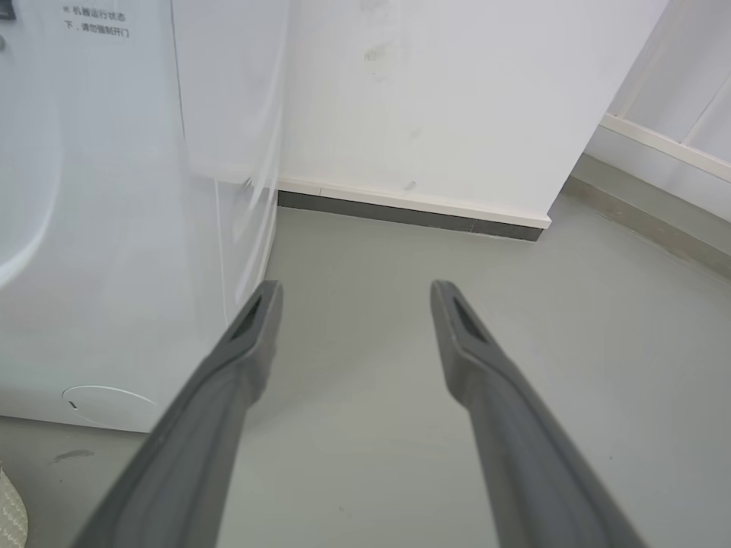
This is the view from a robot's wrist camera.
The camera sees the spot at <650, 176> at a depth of 1.274 m.
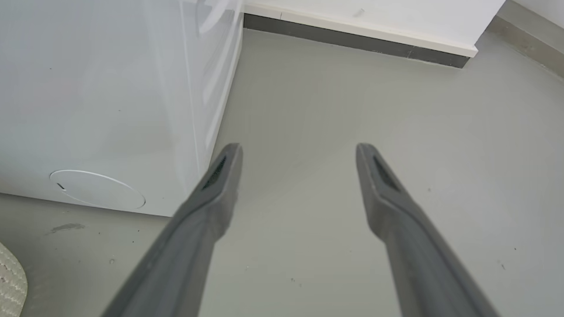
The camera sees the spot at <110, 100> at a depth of 0.247 m.
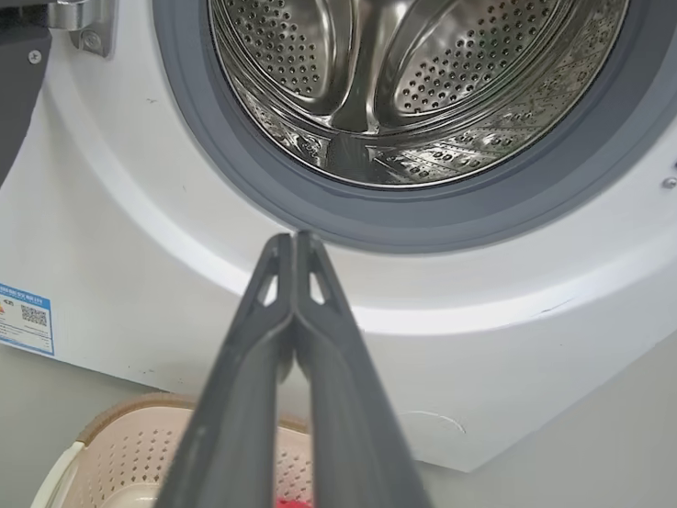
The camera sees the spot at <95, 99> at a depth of 0.302 m.
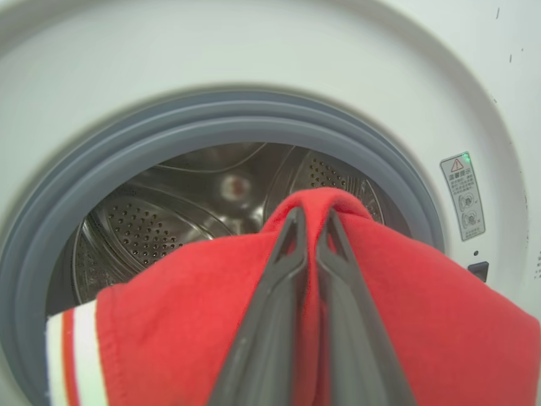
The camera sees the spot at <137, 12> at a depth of 0.165 m.
